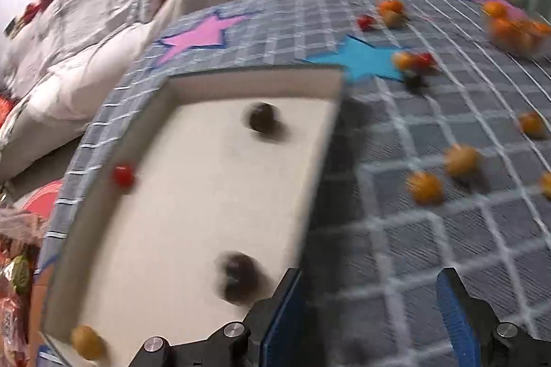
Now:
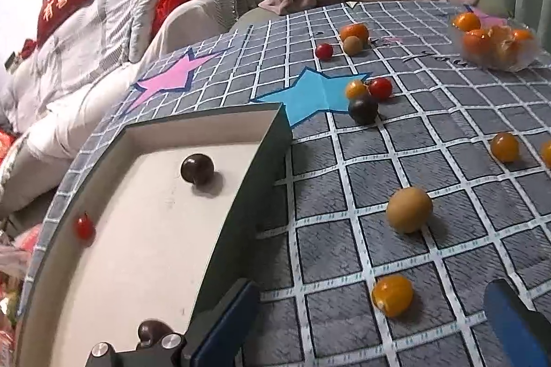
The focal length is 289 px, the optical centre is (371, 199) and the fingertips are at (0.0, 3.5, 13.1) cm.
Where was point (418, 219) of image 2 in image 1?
[470, 169]
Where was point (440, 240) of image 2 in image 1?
[482, 188]
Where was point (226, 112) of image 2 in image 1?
[282, 68]
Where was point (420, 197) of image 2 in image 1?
[473, 153]
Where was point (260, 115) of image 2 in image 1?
[323, 73]
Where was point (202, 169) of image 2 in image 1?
[267, 118]
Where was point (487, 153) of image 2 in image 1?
[516, 128]
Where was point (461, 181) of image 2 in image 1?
[496, 146]
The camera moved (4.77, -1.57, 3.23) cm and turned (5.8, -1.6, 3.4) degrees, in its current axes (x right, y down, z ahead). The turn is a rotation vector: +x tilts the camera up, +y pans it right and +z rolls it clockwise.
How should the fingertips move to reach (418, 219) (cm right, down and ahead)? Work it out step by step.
Same point in image 1: (470, 169)
Lens distortion: too large to triangulate
Depth by eye ≈ 15.8 cm
Right of the camera = (x − centre x) × depth ÷ focal length = (418 − 371) × 15.8 ÷ 289 = 2.6 cm
Down from the camera = (y − centre y) × depth ÷ focal length = (219 − 199) × 15.8 ÷ 289 = 1.1 cm
From the fingertips = (right, down, depth) − fingertips = (2.6, 1.1, 15.8) − (0.0, 3.5, 13.1) = (2.6, -2.4, 2.7) cm
Is that point where the fingertips would close? no
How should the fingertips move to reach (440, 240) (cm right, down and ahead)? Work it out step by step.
Same point in image 1: (482, 188)
Lens distortion: too large to triangulate
Depth by eye ≈ 16.5 cm
Right of the camera = (x − centre x) × depth ÷ focal length = (440 − 371) × 16.5 ÷ 289 = 3.9 cm
Down from the camera = (y − centre y) × depth ÷ focal length = (240 − 199) × 16.5 ÷ 289 = 2.3 cm
From the fingertips = (right, down, depth) − fingertips = (3.9, 2.3, 16.5) − (0.0, 3.5, 13.1) = (3.9, -1.2, 3.4) cm
Is that point where the fingertips would close? no
